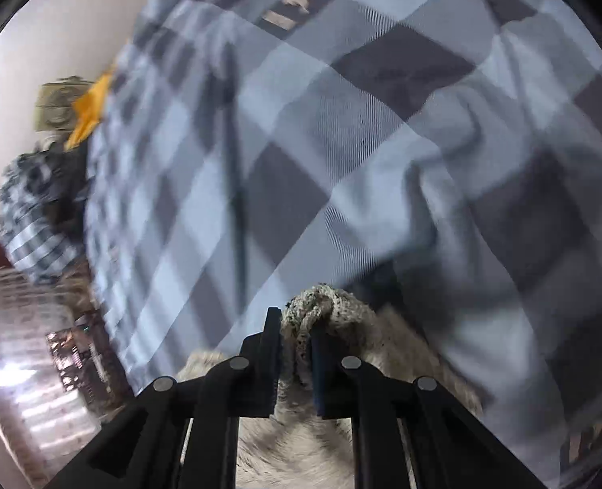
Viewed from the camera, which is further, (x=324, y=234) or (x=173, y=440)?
(x=324, y=234)

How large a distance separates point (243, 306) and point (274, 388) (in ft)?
0.45

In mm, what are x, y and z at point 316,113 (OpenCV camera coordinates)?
(11, -88, 149)

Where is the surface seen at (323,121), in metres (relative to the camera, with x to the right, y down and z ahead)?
(0.015, -0.081, 0.147)

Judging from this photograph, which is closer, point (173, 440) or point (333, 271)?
point (173, 440)

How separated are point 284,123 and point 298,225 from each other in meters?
0.08

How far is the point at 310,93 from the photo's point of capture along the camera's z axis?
5.87 inches

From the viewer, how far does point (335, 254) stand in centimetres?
15.2

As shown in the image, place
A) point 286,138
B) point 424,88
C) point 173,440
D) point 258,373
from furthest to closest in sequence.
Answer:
point 286,138 → point 424,88 → point 258,373 → point 173,440

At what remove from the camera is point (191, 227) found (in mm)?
226

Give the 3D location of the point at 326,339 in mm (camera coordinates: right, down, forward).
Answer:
(10, 36, 90)

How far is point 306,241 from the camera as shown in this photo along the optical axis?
162mm

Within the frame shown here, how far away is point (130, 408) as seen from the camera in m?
0.05

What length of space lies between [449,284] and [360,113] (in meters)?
0.11

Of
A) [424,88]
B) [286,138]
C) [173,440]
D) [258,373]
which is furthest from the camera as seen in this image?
[286,138]

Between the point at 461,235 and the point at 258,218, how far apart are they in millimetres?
137

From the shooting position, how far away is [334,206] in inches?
5.88

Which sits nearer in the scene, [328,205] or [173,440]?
[173,440]

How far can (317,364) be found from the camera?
0.08 m

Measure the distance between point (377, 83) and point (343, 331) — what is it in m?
0.14

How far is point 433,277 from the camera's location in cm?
11.9

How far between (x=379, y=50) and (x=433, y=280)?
14.9 cm

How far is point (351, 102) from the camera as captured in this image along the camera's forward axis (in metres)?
0.14
